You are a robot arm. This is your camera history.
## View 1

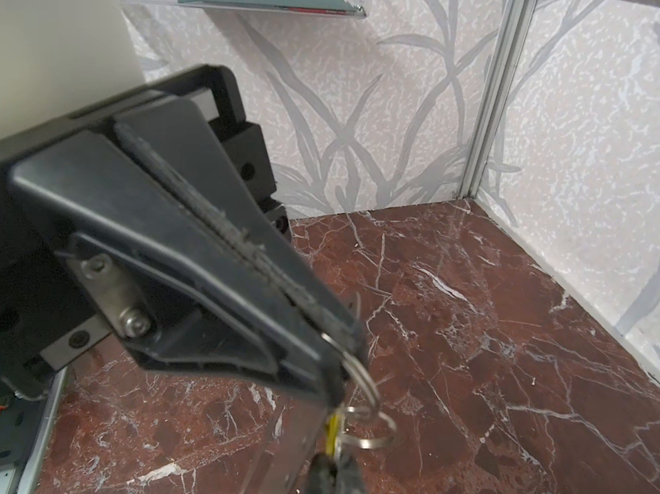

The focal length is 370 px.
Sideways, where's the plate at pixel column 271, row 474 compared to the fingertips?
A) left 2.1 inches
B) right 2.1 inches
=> A)
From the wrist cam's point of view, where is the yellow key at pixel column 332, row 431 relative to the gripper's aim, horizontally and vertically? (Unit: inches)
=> Right 0.1 inches, up 0.5 inches
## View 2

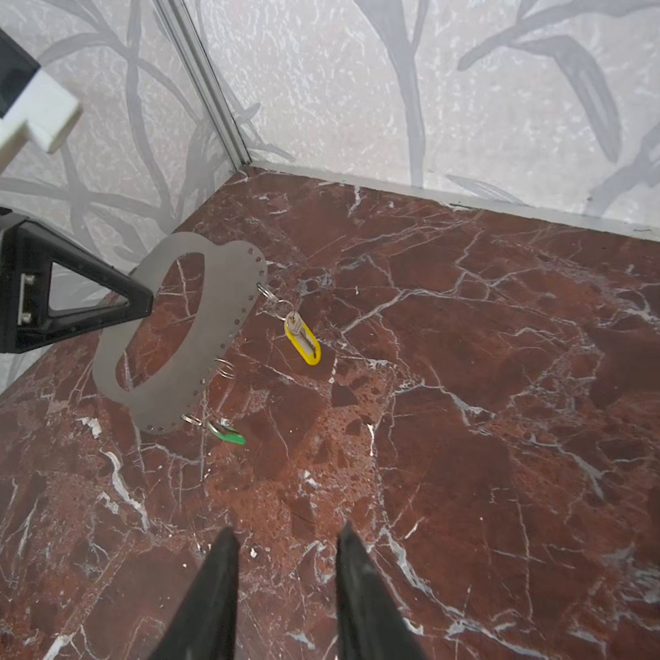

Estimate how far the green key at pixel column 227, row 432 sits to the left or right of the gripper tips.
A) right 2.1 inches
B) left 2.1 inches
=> B)
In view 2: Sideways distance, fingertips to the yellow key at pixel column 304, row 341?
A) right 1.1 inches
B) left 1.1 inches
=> A)
